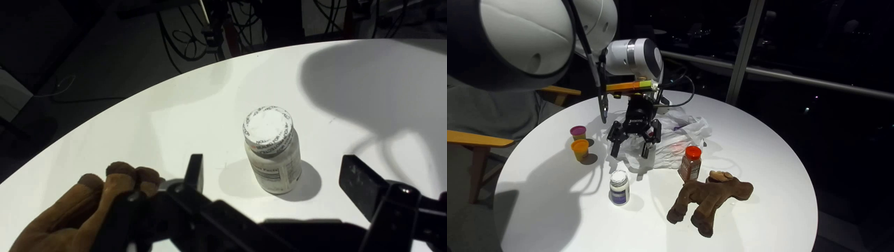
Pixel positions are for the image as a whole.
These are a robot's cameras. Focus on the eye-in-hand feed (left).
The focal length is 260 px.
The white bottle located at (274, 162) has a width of 1.8in.
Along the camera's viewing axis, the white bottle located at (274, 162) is 8.1in out.
